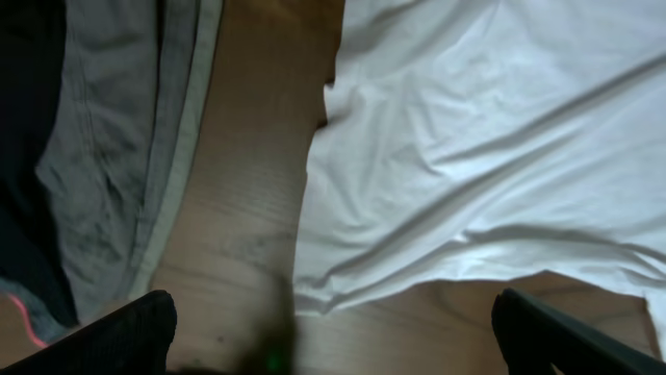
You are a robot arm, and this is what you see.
Looking down the gripper's axis, how far ahead of the tips is the black garment at (x=31, y=17)? Answer: around 7.7in
How far apart are the jaw tips and the white cloth at (x=486, y=159)? Answer: around 10.7in
In the image from the wrist camera, what shift lines the gripper up on the black garment at (x=31, y=17)? Answer: 8.5in left, 3.0in up
